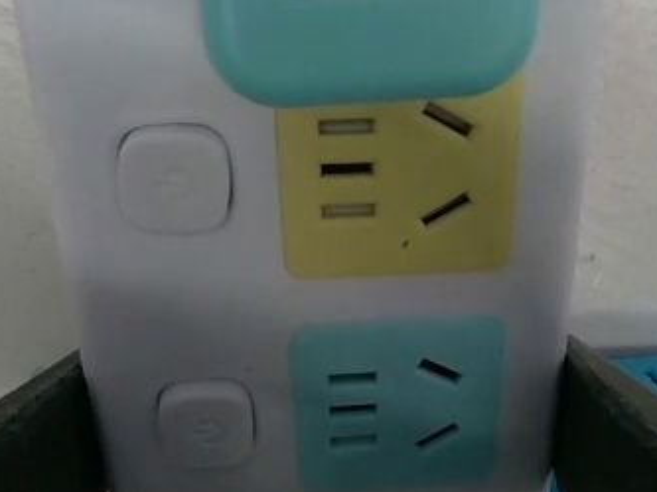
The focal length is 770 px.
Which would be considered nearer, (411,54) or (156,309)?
(411,54)

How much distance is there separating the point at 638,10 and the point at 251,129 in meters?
0.074

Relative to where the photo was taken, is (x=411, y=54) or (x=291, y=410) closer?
(x=411, y=54)

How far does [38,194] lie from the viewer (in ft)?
0.458

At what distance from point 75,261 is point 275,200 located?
3.1 cm

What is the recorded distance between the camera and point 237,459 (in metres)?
0.126

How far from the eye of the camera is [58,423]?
11.8 cm

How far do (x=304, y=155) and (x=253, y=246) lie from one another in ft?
0.052

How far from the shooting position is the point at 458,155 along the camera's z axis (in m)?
0.105

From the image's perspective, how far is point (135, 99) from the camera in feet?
0.335

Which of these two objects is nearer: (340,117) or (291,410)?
(340,117)

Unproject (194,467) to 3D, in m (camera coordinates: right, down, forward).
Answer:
(-0.021, 0.035, 0.126)

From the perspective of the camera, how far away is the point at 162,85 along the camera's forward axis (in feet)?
0.332

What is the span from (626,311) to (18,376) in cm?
12.3

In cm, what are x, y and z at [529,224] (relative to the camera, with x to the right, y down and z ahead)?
(3.0, -0.3, 11.1)

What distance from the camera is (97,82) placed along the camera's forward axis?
101mm

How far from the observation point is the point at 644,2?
0.422ft

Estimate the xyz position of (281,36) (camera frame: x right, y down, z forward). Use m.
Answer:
(-0.005, -0.024, 0.090)

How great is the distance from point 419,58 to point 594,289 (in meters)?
0.082

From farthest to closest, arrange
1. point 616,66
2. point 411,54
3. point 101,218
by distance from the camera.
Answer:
point 616,66, point 101,218, point 411,54

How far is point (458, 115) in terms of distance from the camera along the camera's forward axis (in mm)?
102

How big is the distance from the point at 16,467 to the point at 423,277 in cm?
6.1

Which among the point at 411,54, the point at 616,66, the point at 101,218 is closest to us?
the point at 411,54
